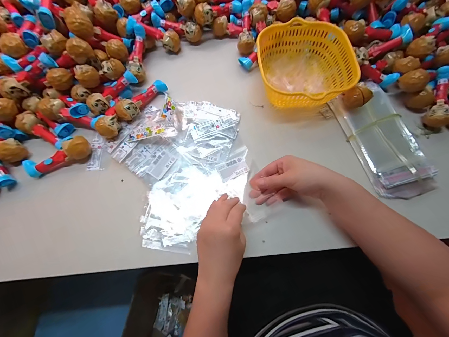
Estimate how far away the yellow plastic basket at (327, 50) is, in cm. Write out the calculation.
Edge pixels: (257, 64), (358, 64)
True span ≈ 22.5 cm
Apparent span = 358 - 257 = 101 px
Focal length ≈ 190 px
Distance = focal length * true span / apparent span = 190 * 22.5 / 101 = 42.3 cm
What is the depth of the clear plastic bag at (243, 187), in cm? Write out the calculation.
Edge pixels: (233, 151), (254, 222)
True span ≈ 14.9 cm
Apparent span = sqrt((254 - 233)^2 + (222 - 151)^2) = 74 px
Distance = focal length * true span / apparent span = 190 * 14.9 / 74 = 38.3 cm
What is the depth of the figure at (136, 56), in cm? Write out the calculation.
Edge pixels: (138, 23), (138, 82)
True span ≈ 14.1 cm
Apparent span = 82 - 23 = 59 px
Distance = focal length * true span / apparent span = 190 * 14.1 / 59 = 45.4 cm
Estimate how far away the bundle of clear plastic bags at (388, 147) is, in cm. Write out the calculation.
Edge pixels: (366, 84), (426, 192)
True span ≈ 26.0 cm
Apparent span = sqrt((426 - 366)^2 + (192 - 84)^2) = 124 px
Distance = focal length * true span / apparent span = 190 * 26.0 / 124 = 39.8 cm
